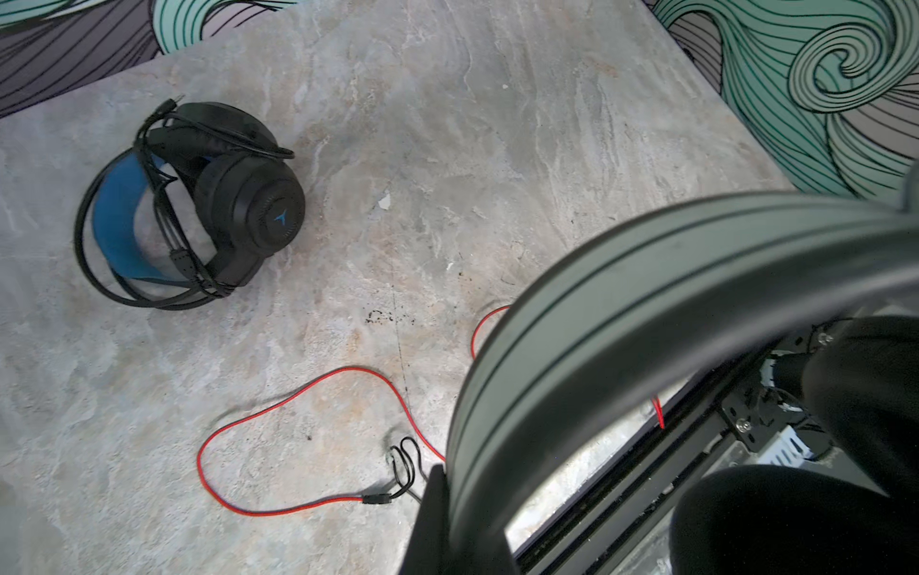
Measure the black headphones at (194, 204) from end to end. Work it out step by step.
Real size ≈ 24.7 cm
Edge pixels: (107, 295), (267, 129)
Apparent size = √((267 − 107)² + (295 − 129)²) = 231 px
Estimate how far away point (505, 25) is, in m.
0.501
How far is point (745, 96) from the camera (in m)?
0.558
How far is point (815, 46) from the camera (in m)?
0.472
